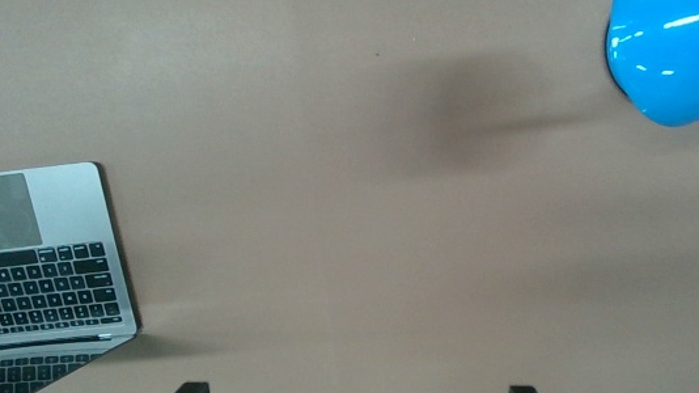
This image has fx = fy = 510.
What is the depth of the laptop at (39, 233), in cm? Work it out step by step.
Real size ≈ 21.0 cm
Edges: (29, 170), (57, 341)
Size in pixels = √((57 − 29)² + (341 − 170)²) = 173 px
Distance from the camera = focal length × real size ÷ size in pixels = 510 × 21.0 ÷ 173 = 61.9 cm
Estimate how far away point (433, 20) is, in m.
0.527
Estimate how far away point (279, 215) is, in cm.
57.7
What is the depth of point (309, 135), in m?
0.557
